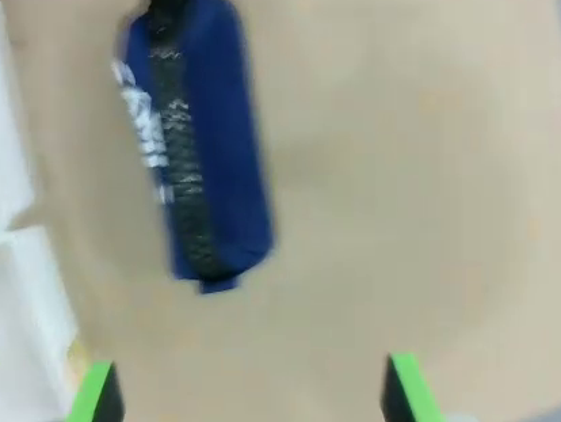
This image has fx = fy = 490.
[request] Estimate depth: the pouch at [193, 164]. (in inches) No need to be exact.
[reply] About 12 in
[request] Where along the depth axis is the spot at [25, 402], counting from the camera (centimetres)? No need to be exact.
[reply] About 42 cm
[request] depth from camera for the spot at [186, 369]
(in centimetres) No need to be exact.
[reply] About 42 cm
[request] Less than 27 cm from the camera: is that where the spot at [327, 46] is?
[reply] No
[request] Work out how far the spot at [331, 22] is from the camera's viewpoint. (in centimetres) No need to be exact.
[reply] About 37 cm
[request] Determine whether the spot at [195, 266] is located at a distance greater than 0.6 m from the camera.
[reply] No
